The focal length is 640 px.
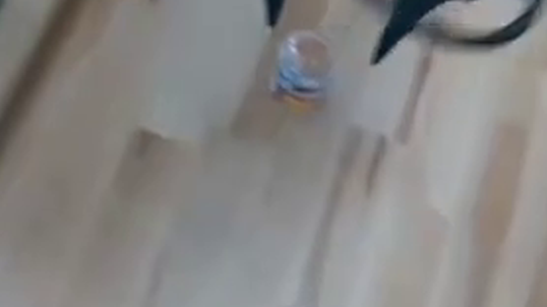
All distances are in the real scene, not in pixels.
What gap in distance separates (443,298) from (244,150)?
0.548 feet

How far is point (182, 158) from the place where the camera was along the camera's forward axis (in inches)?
16.96

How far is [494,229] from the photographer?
0.437 m

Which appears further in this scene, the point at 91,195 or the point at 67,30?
the point at 67,30

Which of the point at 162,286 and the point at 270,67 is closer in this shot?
the point at 162,286

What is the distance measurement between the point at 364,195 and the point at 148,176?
14.1 cm

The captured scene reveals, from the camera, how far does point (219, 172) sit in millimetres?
430

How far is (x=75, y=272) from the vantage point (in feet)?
1.309

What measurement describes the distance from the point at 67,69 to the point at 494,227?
1.000ft

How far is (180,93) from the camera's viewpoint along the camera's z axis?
17.56 inches

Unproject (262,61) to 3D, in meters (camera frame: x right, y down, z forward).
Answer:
(-0.005, -0.062, 0.462)

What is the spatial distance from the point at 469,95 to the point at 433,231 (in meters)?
0.112

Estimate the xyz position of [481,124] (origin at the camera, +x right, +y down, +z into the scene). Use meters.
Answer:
(0.155, -0.022, 0.464)

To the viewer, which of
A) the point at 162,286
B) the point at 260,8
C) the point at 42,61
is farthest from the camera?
the point at 260,8

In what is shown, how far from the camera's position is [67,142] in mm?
427

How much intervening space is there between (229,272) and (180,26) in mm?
173

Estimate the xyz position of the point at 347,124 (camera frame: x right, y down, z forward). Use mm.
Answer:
(53, -20, 452)

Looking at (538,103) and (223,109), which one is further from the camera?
(538,103)

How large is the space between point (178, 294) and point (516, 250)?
0.234 metres

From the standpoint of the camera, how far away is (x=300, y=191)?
1.415 ft

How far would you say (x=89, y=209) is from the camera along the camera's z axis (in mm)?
413

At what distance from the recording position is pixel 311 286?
16.13 inches

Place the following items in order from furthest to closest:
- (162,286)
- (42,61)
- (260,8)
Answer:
(260,8) > (42,61) > (162,286)
